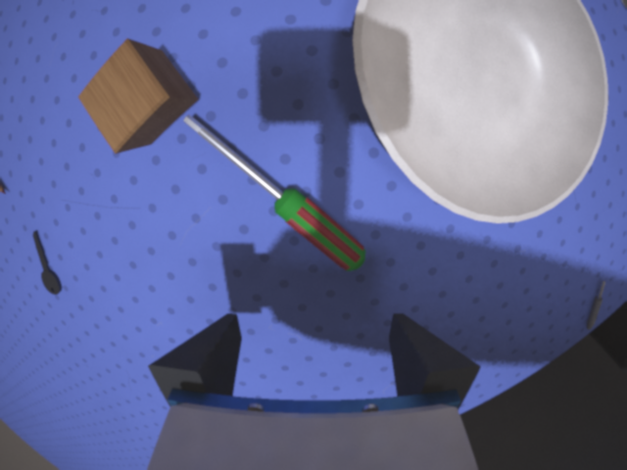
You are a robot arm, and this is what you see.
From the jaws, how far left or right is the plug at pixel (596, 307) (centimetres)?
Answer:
Right: 24.4 cm
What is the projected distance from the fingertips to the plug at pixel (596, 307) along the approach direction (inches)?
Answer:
Approximately 1.4 in
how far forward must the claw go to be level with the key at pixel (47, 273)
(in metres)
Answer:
Approximately 0.036 m
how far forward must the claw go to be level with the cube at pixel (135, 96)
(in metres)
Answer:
Approximately 0.010 m
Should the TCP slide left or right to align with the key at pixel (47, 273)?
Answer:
Left
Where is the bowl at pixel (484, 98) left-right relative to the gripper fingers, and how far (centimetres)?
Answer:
Right: 8.6 cm
